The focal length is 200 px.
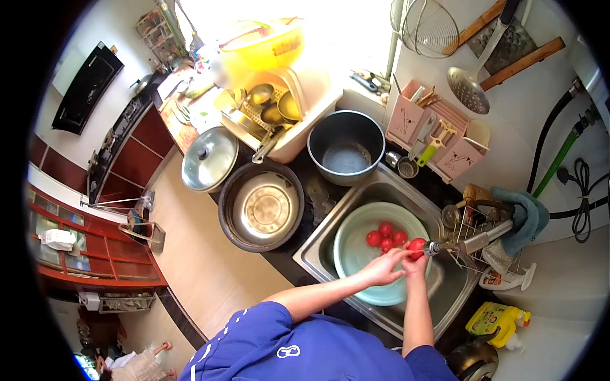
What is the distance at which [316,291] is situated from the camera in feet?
1.111

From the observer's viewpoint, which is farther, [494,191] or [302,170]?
[302,170]

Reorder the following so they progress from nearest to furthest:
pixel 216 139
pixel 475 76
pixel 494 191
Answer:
pixel 475 76 < pixel 494 191 < pixel 216 139

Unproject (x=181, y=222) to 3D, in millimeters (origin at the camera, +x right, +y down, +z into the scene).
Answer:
(-1484, 284, 1576)

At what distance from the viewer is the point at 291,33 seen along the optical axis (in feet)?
1.020

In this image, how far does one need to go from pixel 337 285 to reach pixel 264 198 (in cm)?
40.4

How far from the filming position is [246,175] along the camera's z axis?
0.614m

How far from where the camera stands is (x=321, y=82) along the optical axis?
1.622 feet

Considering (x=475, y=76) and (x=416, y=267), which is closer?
(x=475, y=76)

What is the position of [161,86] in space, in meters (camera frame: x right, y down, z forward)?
(-1.405, -0.924, 1.004)

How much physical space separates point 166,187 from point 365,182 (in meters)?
2.237

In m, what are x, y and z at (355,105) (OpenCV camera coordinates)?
(0.101, -0.315, 0.634)

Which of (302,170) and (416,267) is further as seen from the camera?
(302,170)

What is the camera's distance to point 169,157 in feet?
5.338

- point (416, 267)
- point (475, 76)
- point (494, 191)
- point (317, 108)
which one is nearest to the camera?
point (475, 76)

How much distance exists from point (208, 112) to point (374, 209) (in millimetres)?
844

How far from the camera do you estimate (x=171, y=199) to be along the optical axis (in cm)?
162.6

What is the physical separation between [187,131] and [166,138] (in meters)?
1.164

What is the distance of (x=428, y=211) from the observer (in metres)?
0.642

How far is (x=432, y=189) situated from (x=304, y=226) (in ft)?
1.542

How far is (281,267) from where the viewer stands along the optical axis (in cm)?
74.8

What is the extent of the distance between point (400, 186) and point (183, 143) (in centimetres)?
100.5

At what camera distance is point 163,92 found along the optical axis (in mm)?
965
